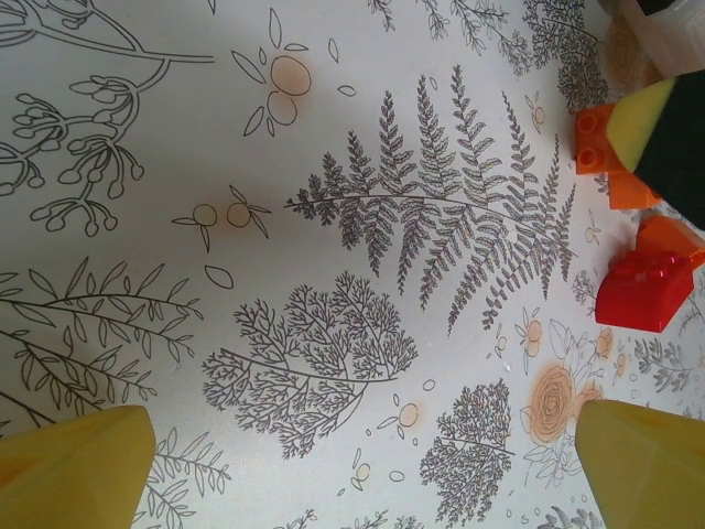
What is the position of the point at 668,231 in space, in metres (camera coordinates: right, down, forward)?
(0.185, -0.020, 0.252)

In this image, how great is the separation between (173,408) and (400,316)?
79mm

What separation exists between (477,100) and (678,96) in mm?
69

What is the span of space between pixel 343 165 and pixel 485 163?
0.229ft

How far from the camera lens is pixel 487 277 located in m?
0.180

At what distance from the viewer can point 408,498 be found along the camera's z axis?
0.161m

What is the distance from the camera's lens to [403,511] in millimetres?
160

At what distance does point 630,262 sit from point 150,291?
0.808 feet

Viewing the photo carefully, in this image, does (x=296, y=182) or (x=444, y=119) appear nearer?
(x=296, y=182)

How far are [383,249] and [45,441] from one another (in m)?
0.103

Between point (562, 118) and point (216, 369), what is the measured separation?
0.191m

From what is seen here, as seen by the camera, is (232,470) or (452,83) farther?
(452,83)

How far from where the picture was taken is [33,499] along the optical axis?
0.202 feet

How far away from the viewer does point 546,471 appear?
0.710ft

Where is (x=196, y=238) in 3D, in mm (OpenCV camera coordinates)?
(-42, -7, 111)

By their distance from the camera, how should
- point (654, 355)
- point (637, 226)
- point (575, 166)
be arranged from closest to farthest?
point (575, 166) < point (637, 226) < point (654, 355)

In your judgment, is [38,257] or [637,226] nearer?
[38,257]

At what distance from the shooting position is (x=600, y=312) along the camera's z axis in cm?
23.4

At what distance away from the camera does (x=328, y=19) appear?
0.425ft

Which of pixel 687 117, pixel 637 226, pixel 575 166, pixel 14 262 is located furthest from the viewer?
pixel 637 226

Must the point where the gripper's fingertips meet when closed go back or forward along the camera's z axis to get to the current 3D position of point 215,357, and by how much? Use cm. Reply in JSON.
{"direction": "forward", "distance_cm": 2.2}

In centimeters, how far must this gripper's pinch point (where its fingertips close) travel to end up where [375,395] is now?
5.6

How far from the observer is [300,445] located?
13.3 centimetres

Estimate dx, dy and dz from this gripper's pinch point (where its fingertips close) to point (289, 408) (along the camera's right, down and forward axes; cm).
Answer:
(-2.2, 0.9, 3.6)

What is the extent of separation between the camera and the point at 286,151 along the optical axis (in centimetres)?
12.4

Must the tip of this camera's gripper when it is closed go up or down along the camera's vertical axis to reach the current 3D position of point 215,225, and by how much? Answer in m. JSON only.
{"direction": "up", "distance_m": 0.045}

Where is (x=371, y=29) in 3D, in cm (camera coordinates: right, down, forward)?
(0.5, -7.7, 13.9)
